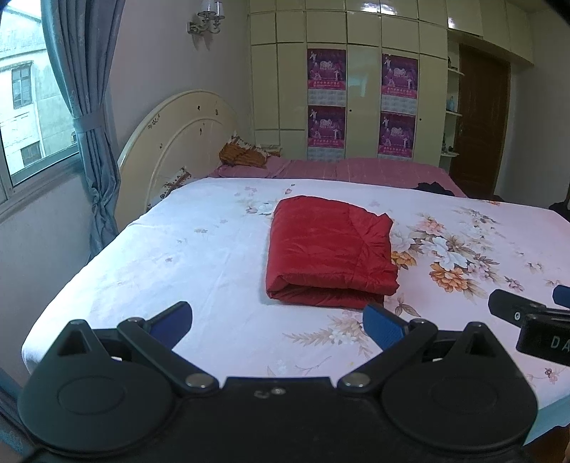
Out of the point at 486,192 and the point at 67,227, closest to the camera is the point at 67,227.
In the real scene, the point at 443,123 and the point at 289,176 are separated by 6.0 feet, point to point.
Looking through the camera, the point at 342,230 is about 1.7 feet away.
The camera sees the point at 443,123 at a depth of 7.1 feet.
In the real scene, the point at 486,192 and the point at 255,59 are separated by 10.8 feet, point to point.
